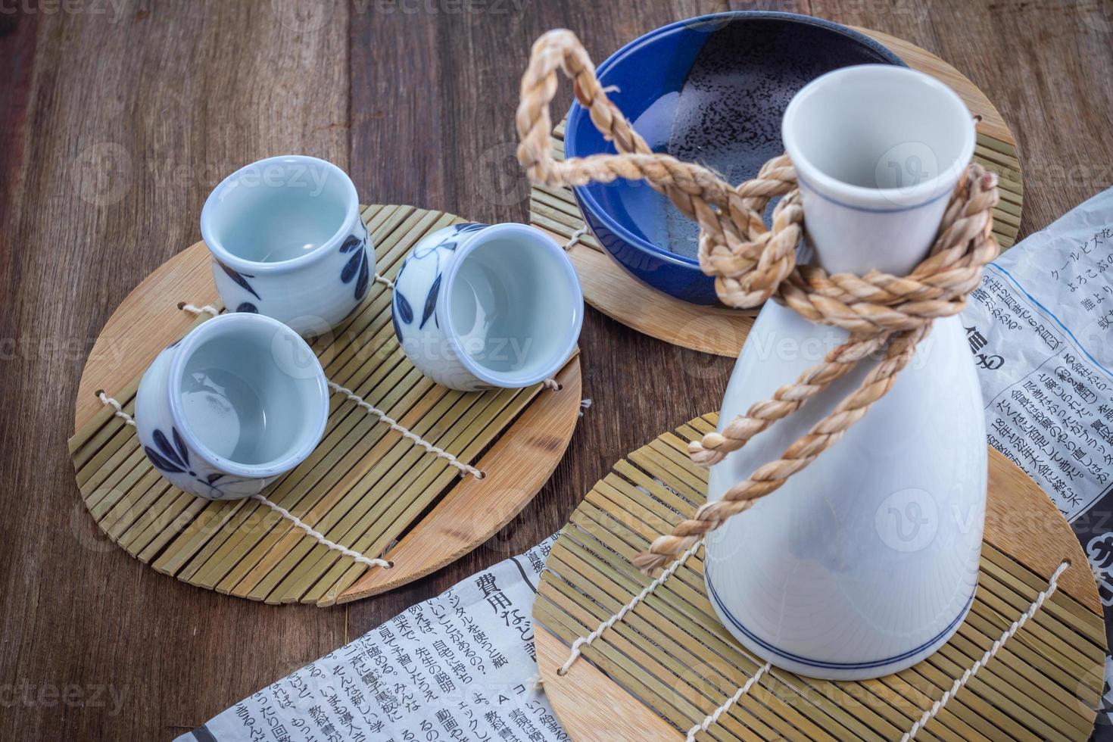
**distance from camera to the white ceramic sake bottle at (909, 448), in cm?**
It's 33.8 cm away.

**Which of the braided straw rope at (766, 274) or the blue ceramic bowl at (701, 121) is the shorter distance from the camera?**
Closer: the braided straw rope

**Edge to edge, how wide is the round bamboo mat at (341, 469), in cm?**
14.4 cm wide.

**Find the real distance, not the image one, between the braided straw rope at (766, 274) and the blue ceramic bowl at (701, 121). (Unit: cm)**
Roughly 21.0 cm in a straight line.

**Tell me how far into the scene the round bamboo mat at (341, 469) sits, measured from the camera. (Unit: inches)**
17.8 in or so.

